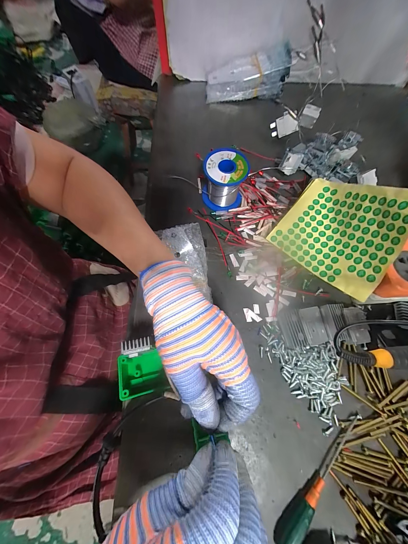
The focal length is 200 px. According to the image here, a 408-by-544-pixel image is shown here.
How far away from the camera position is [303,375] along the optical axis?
0.25m

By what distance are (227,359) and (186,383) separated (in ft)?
0.12

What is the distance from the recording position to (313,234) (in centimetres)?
30.2

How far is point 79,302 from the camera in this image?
0.32 metres

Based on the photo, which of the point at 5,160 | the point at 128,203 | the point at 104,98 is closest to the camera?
the point at 5,160

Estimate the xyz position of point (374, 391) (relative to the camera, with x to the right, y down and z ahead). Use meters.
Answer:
(0.208, 0.146, 0.250)

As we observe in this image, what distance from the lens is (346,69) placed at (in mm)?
452

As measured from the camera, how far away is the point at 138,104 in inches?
34.50

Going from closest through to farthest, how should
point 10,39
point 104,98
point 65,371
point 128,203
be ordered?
point 128,203, point 65,371, point 104,98, point 10,39

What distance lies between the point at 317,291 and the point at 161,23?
1.887 ft

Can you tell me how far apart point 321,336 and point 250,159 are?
0.35 metres

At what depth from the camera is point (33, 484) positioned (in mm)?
281

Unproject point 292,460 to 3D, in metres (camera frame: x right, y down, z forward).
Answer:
(0.098, 0.210, 0.228)

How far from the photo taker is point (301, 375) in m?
0.25

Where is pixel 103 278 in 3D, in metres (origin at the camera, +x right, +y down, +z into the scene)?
(-0.191, 0.012, 0.388)

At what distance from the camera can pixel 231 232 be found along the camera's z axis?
32.0cm

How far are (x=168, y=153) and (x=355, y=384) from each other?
1.498 feet

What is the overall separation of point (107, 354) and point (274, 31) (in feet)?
2.75

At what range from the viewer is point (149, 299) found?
0.553 feet

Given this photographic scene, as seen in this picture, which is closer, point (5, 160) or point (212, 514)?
point (212, 514)

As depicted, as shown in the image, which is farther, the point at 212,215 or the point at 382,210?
the point at 212,215

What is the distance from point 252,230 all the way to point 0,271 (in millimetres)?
299
